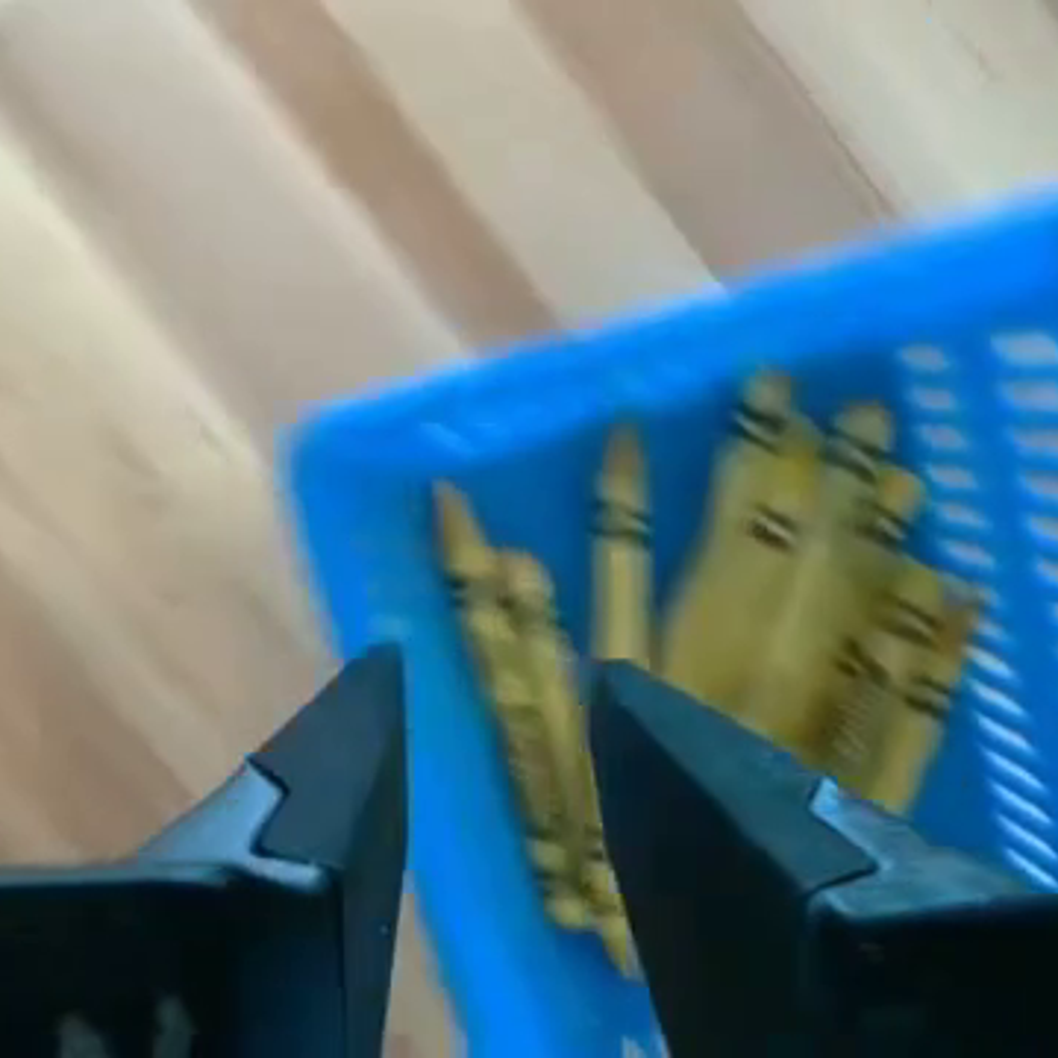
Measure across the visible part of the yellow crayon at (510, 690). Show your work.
True span: about 8.9 cm
Opposite edges: (448, 485), (582, 927)
Span in pixels = sqrt((582 - 448)^2 + (927 - 485)^2) = 462 px
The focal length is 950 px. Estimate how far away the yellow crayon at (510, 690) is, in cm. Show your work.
Distance = focal length * true span / span in pixels = 950 * 8.9 / 462 = 18.3 cm
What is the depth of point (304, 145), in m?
0.176
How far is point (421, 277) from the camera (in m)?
0.179
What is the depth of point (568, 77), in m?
0.171
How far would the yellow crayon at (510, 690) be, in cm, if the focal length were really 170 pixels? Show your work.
Distance = focal length * true span / span in pixels = 170 * 8.9 / 462 = 3.3 cm
